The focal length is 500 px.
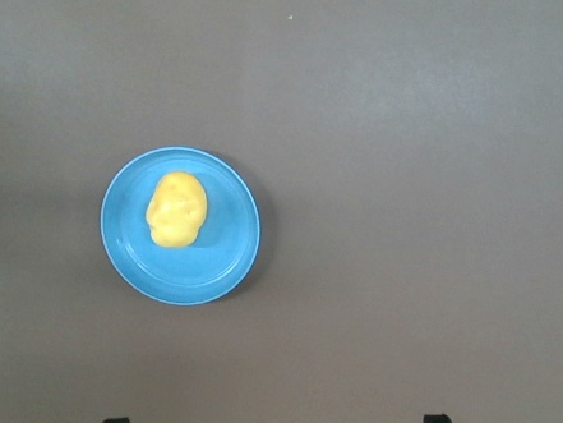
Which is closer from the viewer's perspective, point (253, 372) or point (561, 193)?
point (561, 193)

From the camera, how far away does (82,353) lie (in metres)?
0.677

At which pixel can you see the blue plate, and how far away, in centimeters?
(225, 262), 63.4 centimeters

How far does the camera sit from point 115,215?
0.631 metres

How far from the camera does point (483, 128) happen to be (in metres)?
0.586

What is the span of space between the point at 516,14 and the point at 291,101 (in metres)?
0.277

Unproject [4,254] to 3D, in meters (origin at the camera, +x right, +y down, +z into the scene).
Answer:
(-0.364, 0.058, 0.665)

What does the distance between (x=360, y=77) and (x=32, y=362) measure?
578 mm

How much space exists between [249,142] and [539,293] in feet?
1.359

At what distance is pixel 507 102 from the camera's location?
579 millimetres

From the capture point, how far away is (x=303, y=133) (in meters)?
0.607

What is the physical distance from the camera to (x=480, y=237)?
0.604 m

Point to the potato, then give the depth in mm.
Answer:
(176, 210), 586 mm

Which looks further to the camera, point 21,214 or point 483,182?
point 21,214

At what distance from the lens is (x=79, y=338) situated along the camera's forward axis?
67.4 cm

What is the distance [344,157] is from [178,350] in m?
0.337

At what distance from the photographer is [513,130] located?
0.583 meters

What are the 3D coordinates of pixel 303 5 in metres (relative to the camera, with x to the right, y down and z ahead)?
(0.026, -0.237, 0.585)
